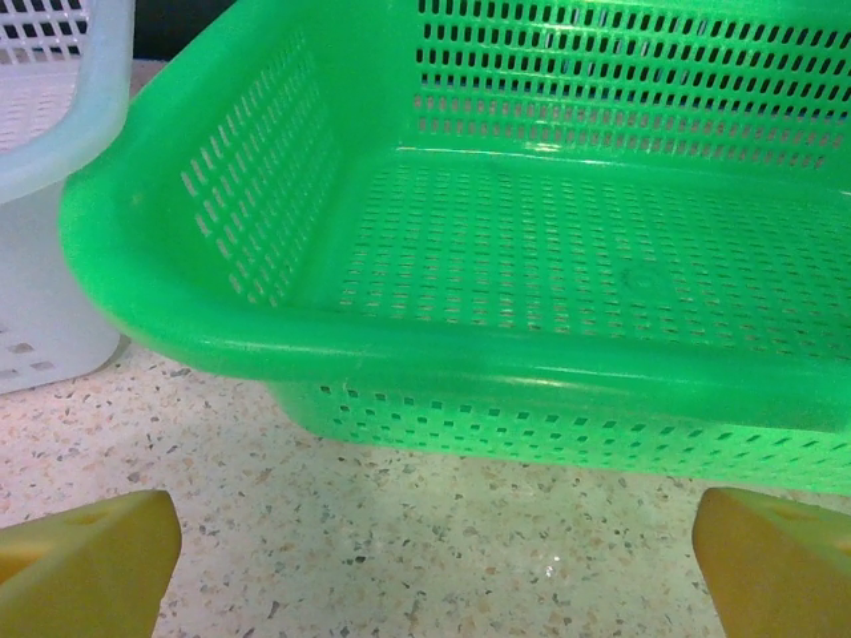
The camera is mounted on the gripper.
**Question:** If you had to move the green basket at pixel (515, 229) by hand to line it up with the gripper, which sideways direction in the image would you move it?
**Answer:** left

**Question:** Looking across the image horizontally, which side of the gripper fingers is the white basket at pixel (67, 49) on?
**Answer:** left

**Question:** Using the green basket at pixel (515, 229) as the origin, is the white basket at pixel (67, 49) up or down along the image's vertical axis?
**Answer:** up

